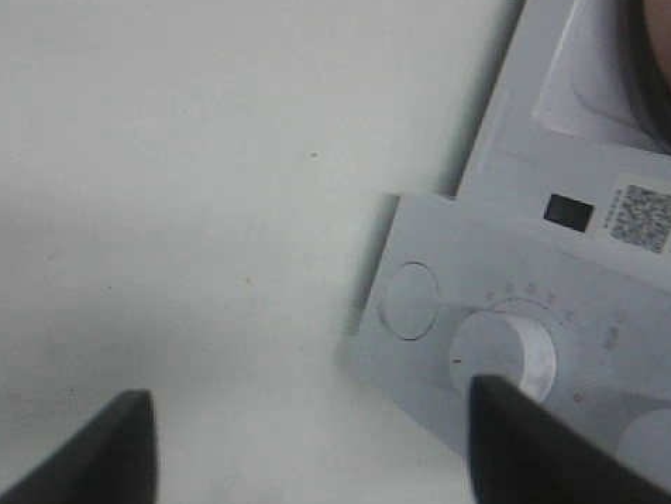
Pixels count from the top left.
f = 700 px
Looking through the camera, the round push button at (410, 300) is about 32.1 centimetres away.
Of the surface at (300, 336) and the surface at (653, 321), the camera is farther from the surface at (300, 336).
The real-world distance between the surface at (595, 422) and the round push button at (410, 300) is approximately 10.1 centimetres.
